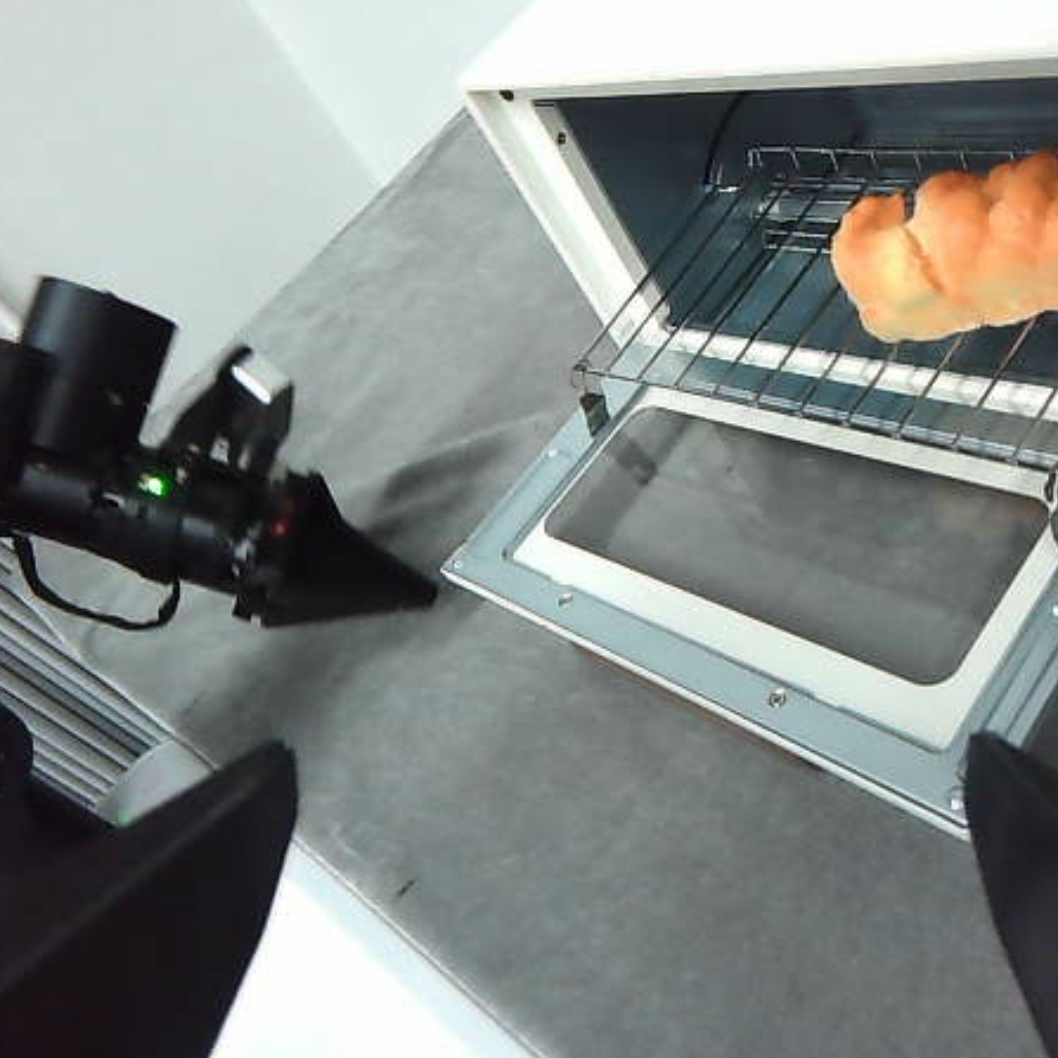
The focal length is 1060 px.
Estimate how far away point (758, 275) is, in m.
0.56
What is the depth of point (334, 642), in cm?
58.8
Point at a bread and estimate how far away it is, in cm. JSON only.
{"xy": [1033, 235], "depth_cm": 36.6}
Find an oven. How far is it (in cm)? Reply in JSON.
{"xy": [860, 543], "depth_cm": 47.2}
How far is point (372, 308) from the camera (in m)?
0.82
